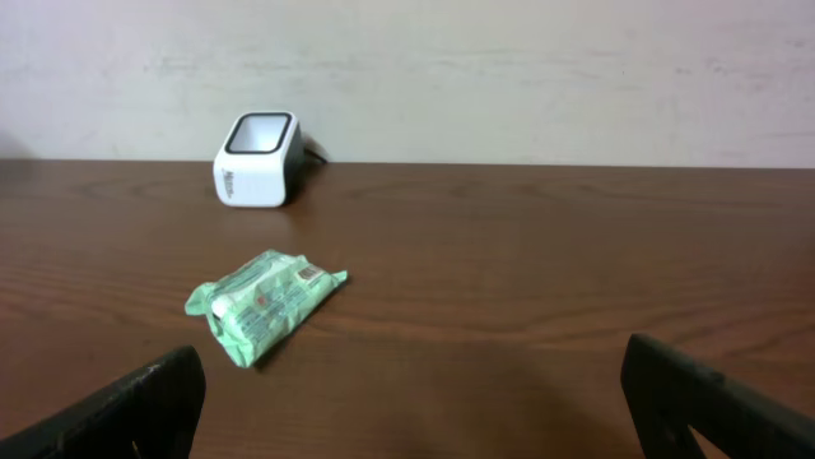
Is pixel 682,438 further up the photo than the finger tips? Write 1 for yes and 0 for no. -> 0
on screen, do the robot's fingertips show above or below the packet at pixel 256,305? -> below
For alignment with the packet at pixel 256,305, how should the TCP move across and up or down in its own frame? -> left by 4.3 in / down by 4.2 in
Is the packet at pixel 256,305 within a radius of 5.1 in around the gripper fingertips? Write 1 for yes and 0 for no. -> 0
